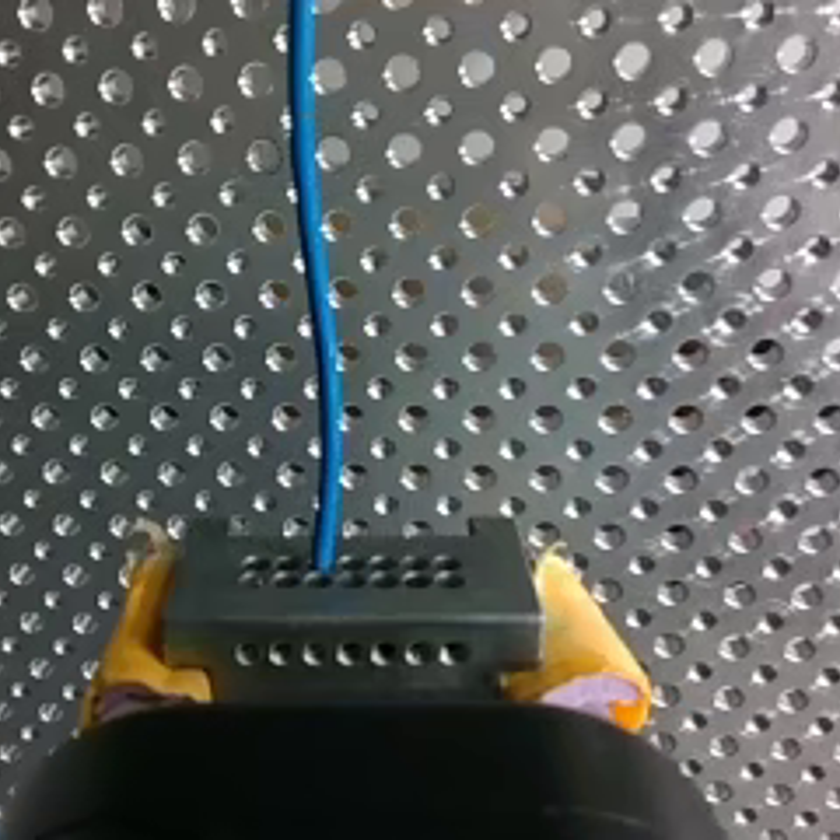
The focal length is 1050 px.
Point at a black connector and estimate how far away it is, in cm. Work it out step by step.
Position in the image: (351, 610)
Edge pixels: (162, 610), (540, 610)
Size in pixels = 540 - 162 = 378 px
Real size ≈ 4.2 cm
Depth = focal length * real size / size in pixels = 1050 * 4.2 / 378 = 11.7 cm
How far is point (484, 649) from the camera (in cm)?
11.4
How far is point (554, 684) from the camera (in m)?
0.114
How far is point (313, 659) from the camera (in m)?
0.116
